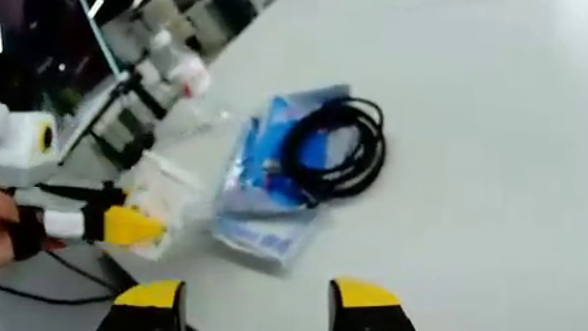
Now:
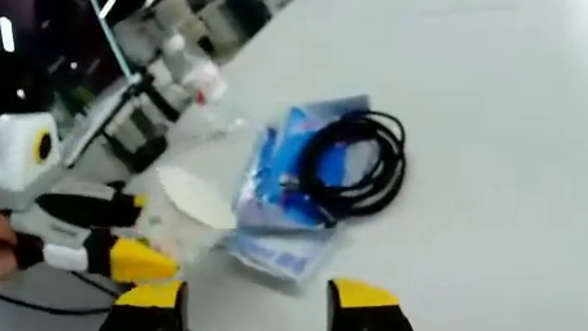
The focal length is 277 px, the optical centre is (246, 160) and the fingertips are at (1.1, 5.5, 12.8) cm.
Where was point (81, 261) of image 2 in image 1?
[78, 225]
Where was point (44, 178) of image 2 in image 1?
[45, 167]
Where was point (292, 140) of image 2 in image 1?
[275, 129]
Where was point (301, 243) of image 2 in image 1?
[285, 225]
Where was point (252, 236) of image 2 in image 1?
[237, 221]
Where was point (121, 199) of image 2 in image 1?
[111, 190]
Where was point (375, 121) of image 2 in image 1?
[356, 107]
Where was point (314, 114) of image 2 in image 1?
[296, 103]
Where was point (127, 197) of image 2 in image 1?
[117, 190]
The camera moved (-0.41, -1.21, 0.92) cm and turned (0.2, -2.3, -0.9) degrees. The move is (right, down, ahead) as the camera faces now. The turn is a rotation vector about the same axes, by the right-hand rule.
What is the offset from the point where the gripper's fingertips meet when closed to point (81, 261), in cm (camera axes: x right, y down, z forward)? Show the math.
Match in image 1: (78, 225)
Lens distortion: too large to triangulate
Depth by eye ~ 15.4 cm
Right of the camera ~ -11.2 cm
Down from the camera ~ 6.9 cm
From the fingertips = (right, down, depth) - fingertips = (-11.2, 6.9, 15.4) - (1.1, 5.5, 12.8) = (-12.3, 1.4, 2.6) cm
Is that point where the fingertips would close? no
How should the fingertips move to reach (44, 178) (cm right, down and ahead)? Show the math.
Match in image 1: (45, 167)
Lens distortion: too large to triangulate
Depth by eye ~ 17.7 cm
Right of the camera ~ -16.0 cm
Down from the camera ~ 1.5 cm
From the fingertips = (right, down, depth) - fingertips = (-16.0, 1.5, 17.7) - (1.1, 5.5, 12.8) = (-17.1, -4.0, 4.9) cm
Is that point where the fingertips would close? no
